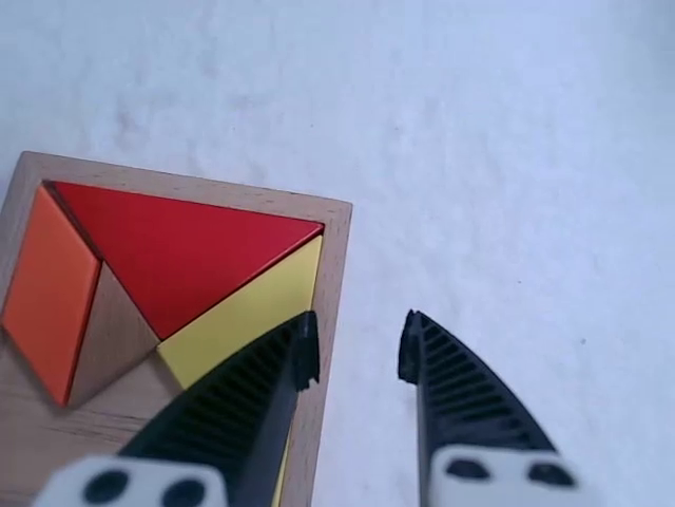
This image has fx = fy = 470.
Prompt: distance camera the point at [557, 62]
Round it.
Response: approximately 21 centimetres

Prompt: Please report the distance between the lens and the point at [176, 190]. Round it.
Response: approximately 17 centimetres

Prompt: Roughly how far is the point at [109, 312] from the point at [557, 62] in the actual scene? Round it.
Response: approximately 20 centimetres

